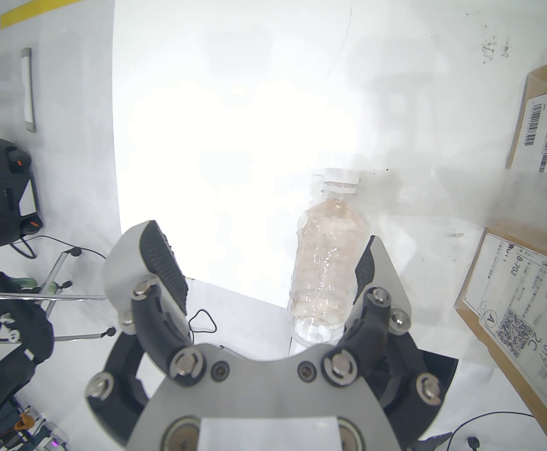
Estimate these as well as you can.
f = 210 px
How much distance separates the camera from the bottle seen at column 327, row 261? 19.0 centimetres, roughly.
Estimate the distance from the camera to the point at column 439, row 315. Close to 22.0 centimetres.
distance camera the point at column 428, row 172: Approximately 18.4 centimetres.
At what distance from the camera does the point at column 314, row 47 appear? Roughly 18.2 centimetres.
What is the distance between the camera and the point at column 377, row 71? Maybe 17.3 centimetres.
